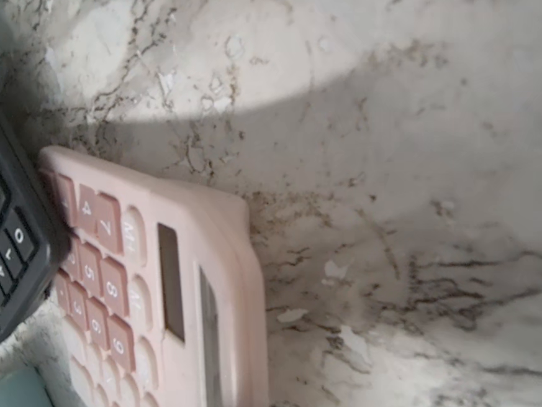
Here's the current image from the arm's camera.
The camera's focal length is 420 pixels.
Estimate the camera's range to point 528,388. Reply in plain English.
Answer:
Point 528,388 sits about 0.097 m away.
Estimate the camera's range to point 376,396. Reply in plain English.
Answer:
Point 376,396 sits about 0.119 m away.
Estimate the camera's range to point 156,214. Reply in plain English.
Answer:
Point 156,214 sits about 0.101 m away.
Estimate the camera's range to point 164,33. Reply in plain English.
Answer:
Point 164,33 sits about 0.123 m away.
